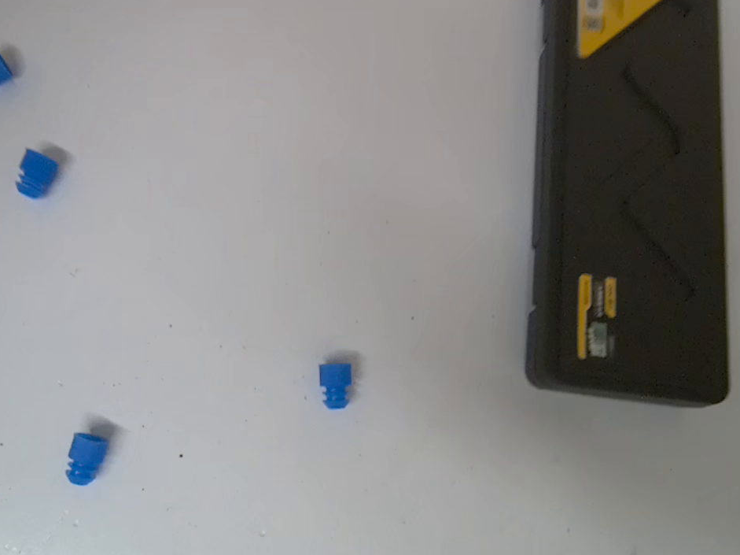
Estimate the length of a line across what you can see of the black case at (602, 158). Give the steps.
Real size ≈ 9.4 cm
Edge pixels: (536, 156), (721, 164)
Size in pixels = √((721 − 536)² + (164 − 156)²) = 185 px
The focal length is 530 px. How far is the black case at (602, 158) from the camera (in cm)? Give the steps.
Depth = focal length × real size / size in pixels = 530 × 9.4 / 185 = 26.9 cm
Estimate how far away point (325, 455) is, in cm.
26.7
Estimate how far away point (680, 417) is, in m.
0.279
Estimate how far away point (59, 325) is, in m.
0.272
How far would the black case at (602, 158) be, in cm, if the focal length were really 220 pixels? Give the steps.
Depth = focal length × real size / size in pixels = 220 × 9.4 / 185 = 11.2 cm
